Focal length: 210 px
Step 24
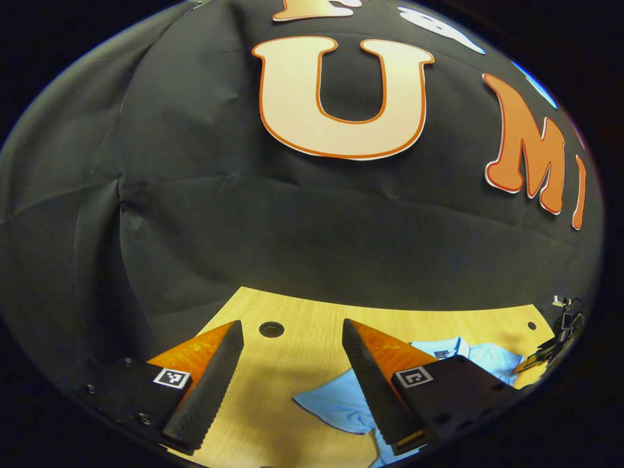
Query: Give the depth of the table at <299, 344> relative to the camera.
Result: 13.7 inches
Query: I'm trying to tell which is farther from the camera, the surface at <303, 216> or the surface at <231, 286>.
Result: the surface at <231, 286>
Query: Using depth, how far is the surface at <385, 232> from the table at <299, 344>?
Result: 11.4 inches
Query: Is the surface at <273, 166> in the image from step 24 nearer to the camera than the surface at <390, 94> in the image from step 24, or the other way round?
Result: the surface at <390, 94> in the image from step 24
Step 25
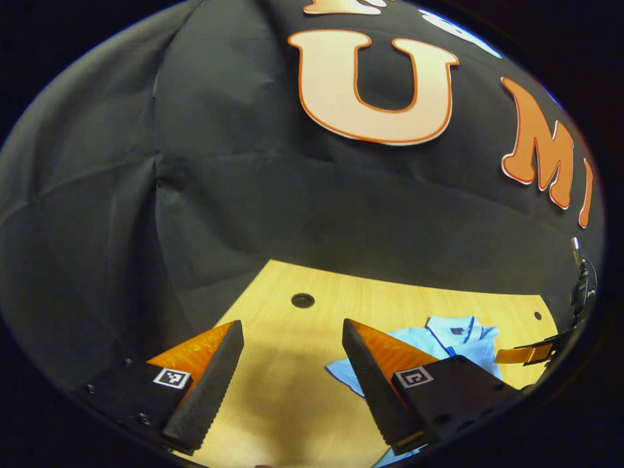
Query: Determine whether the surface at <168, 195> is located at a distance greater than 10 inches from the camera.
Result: yes
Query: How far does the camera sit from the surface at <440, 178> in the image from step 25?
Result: 13.1 inches
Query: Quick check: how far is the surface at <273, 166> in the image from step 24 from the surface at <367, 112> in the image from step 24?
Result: 7.7 inches
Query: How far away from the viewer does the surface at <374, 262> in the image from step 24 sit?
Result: 15.7 inches
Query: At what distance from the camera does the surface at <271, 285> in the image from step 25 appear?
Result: 18.4 inches
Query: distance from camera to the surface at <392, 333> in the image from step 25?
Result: 13.9 inches
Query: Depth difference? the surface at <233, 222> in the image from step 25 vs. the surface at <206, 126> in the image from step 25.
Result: 4.8 inches
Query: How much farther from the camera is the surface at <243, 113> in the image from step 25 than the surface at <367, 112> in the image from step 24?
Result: 2.9 inches
